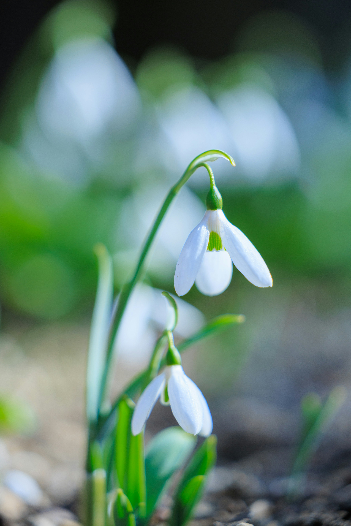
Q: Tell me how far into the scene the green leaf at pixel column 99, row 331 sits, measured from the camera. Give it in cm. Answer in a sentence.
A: Relative to the camera, the green leaf at pixel column 99, row 331 sits at a depth of 13.0 centimeters.
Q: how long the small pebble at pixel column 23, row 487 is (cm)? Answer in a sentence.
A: The actual length of the small pebble at pixel column 23, row 487 is close to 1.2 centimeters.
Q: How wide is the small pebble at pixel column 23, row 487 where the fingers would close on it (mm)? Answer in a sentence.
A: The estimated width of the small pebble at pixel column 23, row 487 is 6 millimeters.
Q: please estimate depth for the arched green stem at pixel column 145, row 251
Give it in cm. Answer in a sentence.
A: The arched green stem at pixel column 145, row 251 appears at a camera distance of 11.6 centimeters.
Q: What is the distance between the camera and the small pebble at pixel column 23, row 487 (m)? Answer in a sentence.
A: Looking through the camera, the small pebble at pixel column 23, row 487 is about 0.152 meters away.
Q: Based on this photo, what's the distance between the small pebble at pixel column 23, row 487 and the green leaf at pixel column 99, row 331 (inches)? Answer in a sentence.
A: distance from the small pebble at pixel column 23, row 487 to the green leaf at pixel column 99, row 331 is roughly 2.2 inches
